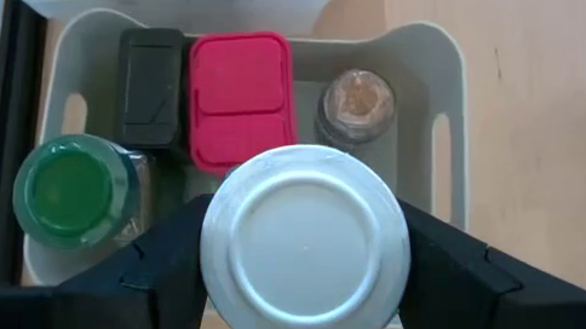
If the green-lidded jar located at (x=75, y=189) were shoved sideways into the white cap located at (x=233, y=287), which side of the green-lidded jar located at (x=75, y=189) would take the hit, right or left, as the camera sees it? Right.
To put the green-lidded jar located at (x=75, y=189) on the opposite side of the white cap located at (x=233, y=287) in the camera's view, should it be moved left or right? Right.
The grey tub located at (x=448, y=93) never gets reached by a sideways scan starting at the image centre if the scan goes which way, left or right? Left.
If the grey tub located at (x=448, y=93) swapped spots with whatever lies at the centre of the frame, would the grey tub located at (x=448, y=93) head left or right? Left.
